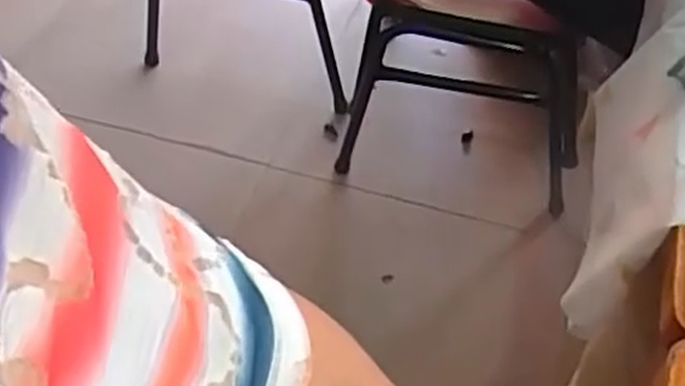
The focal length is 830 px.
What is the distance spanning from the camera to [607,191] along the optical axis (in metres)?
0.609

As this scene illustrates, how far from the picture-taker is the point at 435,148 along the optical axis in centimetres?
137.2

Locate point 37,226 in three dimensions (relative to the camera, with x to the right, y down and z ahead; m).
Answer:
(-0.075, 0.008, 0.219)

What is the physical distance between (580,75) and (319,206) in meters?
0.442

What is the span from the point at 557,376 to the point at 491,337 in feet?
0.335

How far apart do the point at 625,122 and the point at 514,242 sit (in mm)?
554

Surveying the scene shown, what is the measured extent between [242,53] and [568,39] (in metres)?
0.556

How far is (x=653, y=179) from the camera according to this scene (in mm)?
539

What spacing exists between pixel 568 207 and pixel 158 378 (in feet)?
3.288

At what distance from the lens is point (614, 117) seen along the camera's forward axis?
0.663 meters

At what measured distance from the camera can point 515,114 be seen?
4.345 ft

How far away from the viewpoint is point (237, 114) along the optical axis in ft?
4.780

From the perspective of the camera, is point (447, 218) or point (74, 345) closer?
point (74, 345)

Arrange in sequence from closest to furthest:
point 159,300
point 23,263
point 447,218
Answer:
point 23,263 < point 159,300 < point 447,218

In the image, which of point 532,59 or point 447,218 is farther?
point 447,218

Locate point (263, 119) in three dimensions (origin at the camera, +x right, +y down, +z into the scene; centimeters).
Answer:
(-13.3, -12.7, 144.9)

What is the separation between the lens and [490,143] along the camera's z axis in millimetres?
1352

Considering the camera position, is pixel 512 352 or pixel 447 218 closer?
pixel 512 352

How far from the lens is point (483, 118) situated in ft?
4.374

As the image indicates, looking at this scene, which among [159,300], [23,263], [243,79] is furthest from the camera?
[243,79]

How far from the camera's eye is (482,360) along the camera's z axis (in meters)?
1.101

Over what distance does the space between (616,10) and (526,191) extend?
1.300 feet

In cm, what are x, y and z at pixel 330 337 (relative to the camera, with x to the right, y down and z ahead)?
(-0.4, 5.7, 33.4)
